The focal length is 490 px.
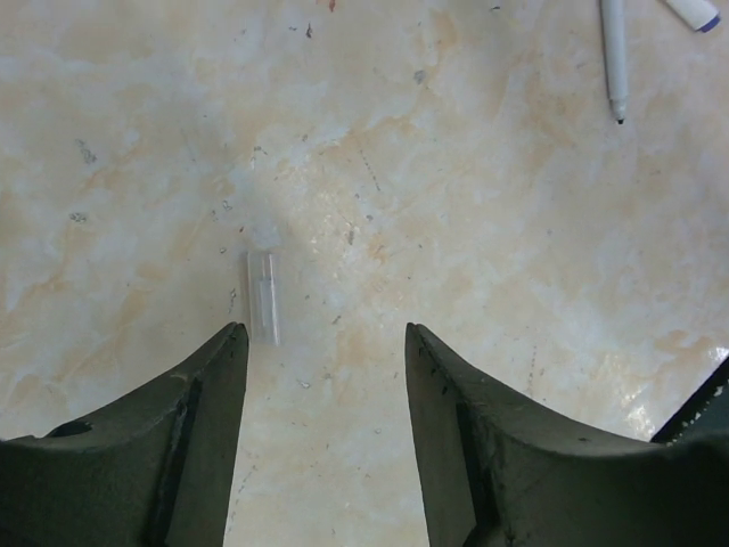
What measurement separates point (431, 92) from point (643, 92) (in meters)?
0.14

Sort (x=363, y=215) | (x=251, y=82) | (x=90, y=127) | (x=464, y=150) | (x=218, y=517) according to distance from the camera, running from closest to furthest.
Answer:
(x=218, y=517), (x=90, y=127), (x=251, y=82), (x=363, y=215), (x=464, y=150)

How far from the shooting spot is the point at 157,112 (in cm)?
19.2

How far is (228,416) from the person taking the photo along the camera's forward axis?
116 mm

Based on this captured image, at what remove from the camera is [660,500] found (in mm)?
41

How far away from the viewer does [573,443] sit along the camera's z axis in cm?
6.7

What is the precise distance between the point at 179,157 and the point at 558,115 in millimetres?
202

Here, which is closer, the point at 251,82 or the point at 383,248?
the point at 251,82

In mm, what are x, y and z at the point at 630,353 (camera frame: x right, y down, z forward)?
(161, 49, 310)

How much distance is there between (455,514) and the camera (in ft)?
0.29

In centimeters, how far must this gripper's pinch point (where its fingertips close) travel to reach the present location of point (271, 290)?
7.5

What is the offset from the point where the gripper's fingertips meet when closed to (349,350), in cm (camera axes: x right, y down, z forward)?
(0.4, 1.7, 8.5)

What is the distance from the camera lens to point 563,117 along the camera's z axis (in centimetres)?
27.8

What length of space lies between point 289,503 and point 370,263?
118 millimetres

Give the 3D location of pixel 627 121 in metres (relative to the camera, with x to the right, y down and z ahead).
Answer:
(0.152, -0.089, 0.297)

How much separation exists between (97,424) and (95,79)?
160mm

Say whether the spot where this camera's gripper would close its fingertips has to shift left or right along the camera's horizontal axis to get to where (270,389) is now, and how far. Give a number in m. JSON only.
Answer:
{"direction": "left", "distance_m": 0.031}

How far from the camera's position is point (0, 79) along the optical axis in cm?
16.9

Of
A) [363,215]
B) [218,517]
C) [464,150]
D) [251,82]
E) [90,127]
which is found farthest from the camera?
[464,150]

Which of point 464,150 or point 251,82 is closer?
point 251,82

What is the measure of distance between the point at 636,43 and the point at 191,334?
296 mm

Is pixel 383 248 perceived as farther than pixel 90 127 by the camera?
Yes

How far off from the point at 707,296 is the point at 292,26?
1.014 ft

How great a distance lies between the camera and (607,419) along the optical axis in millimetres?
306

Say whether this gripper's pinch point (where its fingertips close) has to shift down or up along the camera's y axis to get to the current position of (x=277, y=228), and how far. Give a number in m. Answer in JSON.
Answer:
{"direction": "up", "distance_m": 0.039}

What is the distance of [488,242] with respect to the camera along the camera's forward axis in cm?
26.2

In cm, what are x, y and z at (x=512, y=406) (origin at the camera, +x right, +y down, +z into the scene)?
(2.6, 2.3, 8.8)
